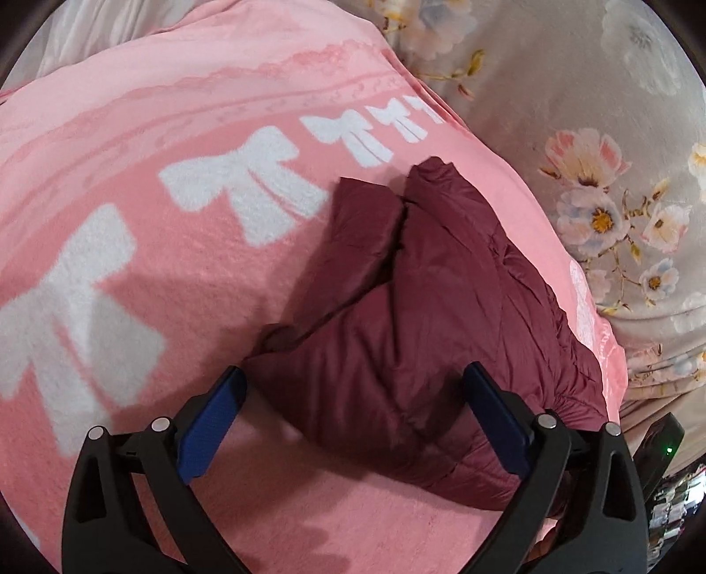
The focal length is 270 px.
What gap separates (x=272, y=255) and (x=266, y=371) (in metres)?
0.07

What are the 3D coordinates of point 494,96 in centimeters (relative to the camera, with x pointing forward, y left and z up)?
(39.6, -29.2, 39.2)

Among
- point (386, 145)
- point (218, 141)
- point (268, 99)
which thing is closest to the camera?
point (218, 141)

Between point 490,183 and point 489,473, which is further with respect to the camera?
point 490,183

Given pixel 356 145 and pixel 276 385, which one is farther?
pixel 356 145

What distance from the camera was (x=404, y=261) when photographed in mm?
137

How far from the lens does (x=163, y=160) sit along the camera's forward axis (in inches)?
4.99

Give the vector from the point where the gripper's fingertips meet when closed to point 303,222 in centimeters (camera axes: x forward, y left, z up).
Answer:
(3.3, 3.0, 7.5)

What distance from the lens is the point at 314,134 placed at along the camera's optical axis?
0.719 ft

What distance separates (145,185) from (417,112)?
1.444 feet

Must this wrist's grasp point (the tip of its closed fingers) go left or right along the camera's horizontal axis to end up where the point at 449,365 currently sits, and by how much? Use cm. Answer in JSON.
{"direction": "right", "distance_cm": 4.4}

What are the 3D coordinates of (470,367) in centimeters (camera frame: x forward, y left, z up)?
(10.6, -5.1, -3.5)

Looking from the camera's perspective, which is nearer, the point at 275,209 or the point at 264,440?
the point at 264,440

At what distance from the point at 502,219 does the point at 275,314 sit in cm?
40.6

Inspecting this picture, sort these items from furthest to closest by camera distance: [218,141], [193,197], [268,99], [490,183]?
[490,183]
[268,99]
[218,141]
[193,197]

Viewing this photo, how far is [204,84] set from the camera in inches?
6.95

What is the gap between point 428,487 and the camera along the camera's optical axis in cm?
10.5

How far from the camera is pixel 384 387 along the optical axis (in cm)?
10.1

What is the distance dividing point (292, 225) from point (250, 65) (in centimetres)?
25.4

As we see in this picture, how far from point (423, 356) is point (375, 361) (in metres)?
0.02

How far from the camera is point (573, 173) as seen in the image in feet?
1.34

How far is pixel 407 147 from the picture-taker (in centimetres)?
32.3

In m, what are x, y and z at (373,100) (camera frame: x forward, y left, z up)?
(0.336, -0.031, 0.280)

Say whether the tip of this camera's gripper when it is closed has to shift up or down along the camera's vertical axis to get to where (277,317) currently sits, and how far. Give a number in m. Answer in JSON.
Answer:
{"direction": "up", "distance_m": 0.020}

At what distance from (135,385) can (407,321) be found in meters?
0.12

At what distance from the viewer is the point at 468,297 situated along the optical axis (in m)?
0.14

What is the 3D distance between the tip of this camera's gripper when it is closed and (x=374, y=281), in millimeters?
40
